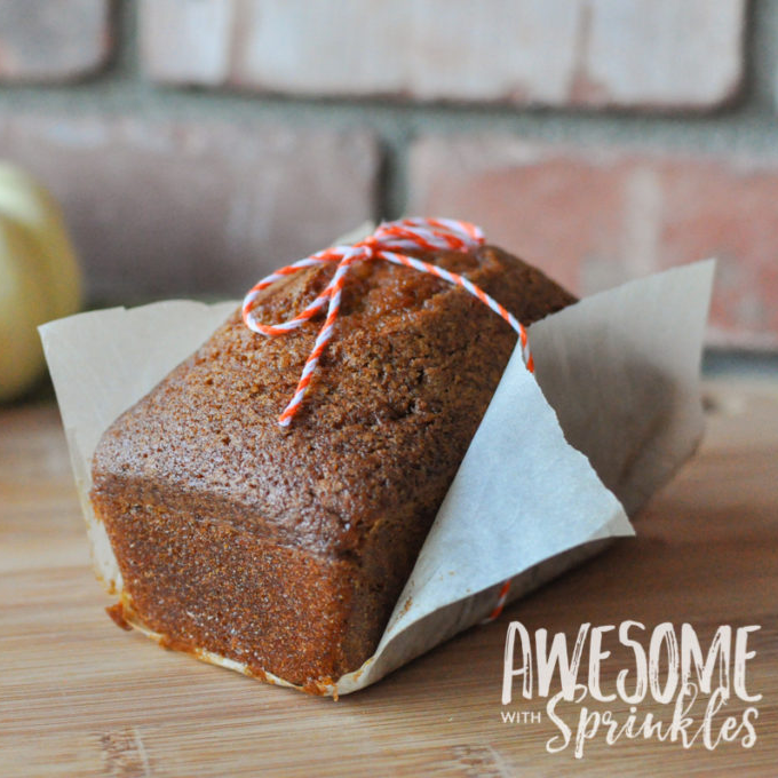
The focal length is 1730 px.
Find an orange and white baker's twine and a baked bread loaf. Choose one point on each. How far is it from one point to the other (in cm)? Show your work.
Orange and white baker's twine: pixel (388, 253), depth ≈ 46.2 cm
Baked bread loaf: pixel (315, 478), depth ≈ 41.3 cm
Difference across the image ≈ 6.2 cm
Depth difference = 46.2 − 41.3 = 4.9 cm
Total distance = √(difference across the image² + depth difference²) = √(6.2² + 4.9²) = 7.9 cm
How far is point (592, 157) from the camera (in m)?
0.622
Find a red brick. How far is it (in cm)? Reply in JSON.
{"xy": [166, 192], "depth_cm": 66.3}
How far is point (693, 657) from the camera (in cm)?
43.1
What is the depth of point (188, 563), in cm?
43.8
